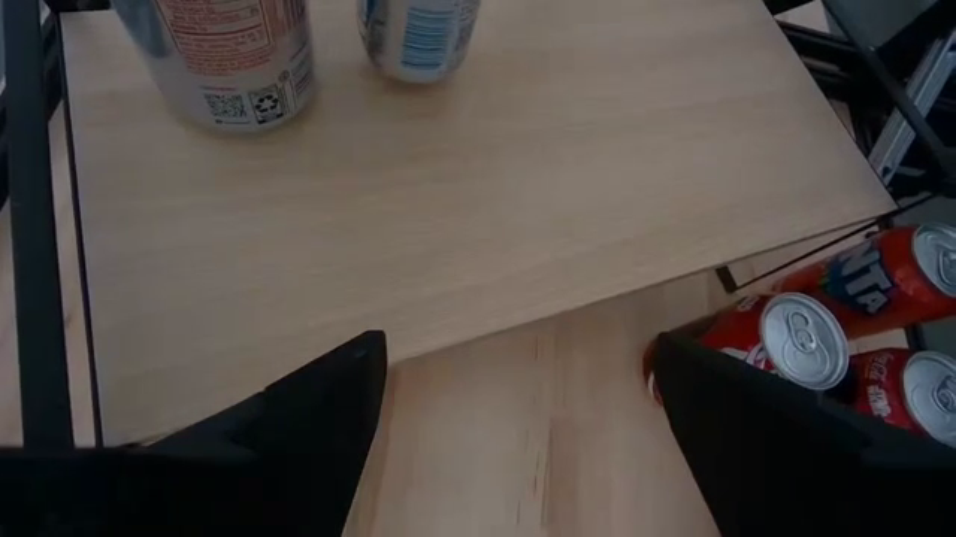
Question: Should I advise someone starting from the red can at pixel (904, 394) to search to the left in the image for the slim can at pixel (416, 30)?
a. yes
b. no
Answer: a

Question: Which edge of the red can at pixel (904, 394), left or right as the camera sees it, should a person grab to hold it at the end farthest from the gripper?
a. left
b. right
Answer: b

